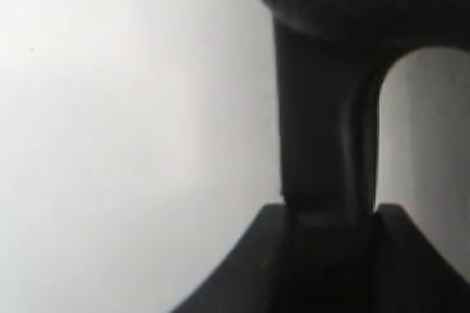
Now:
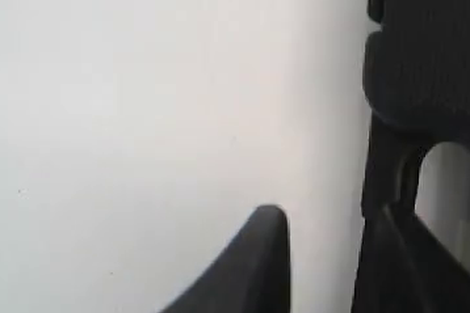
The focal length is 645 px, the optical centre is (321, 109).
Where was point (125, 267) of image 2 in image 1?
out of view
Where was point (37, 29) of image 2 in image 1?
out of view
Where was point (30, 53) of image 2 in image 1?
out of view
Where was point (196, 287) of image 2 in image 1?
on the gripper
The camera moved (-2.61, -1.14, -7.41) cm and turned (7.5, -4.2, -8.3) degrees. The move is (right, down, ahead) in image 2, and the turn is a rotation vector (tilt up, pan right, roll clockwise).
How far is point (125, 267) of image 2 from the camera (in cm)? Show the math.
Same point in image 1: out of view, so can't triangulate
Estimated depth ≈ 26.8 cm
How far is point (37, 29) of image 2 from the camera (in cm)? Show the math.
Same point in image 1: out of view, so can't triangulate
Estimated depth ≈ 28.0 cm
